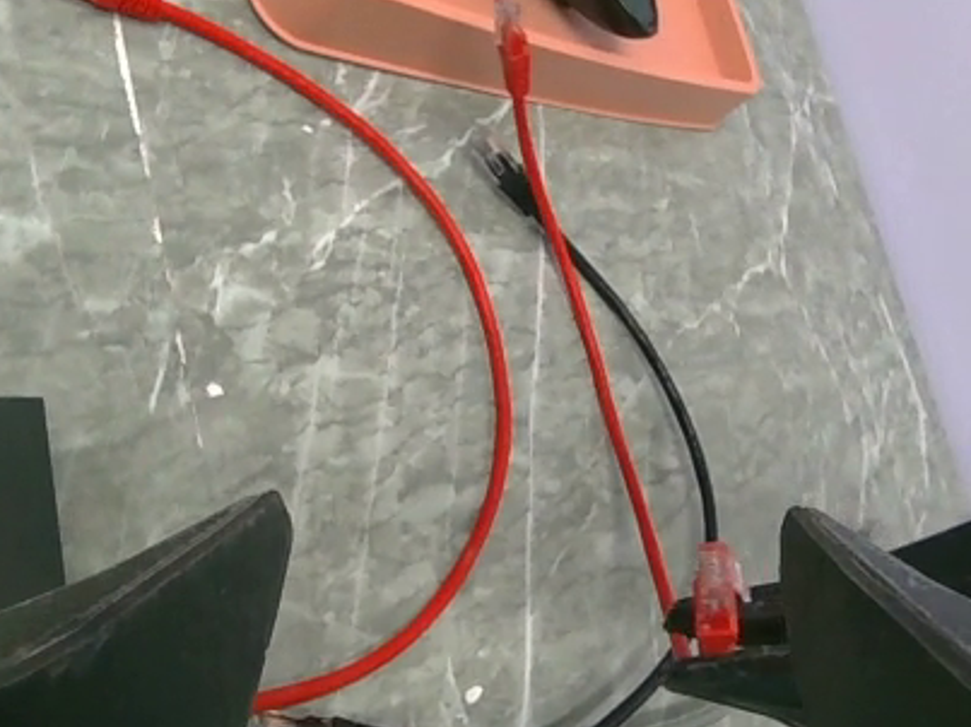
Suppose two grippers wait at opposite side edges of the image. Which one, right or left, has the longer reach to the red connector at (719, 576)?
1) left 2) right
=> 1
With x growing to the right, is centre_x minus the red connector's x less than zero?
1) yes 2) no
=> 1
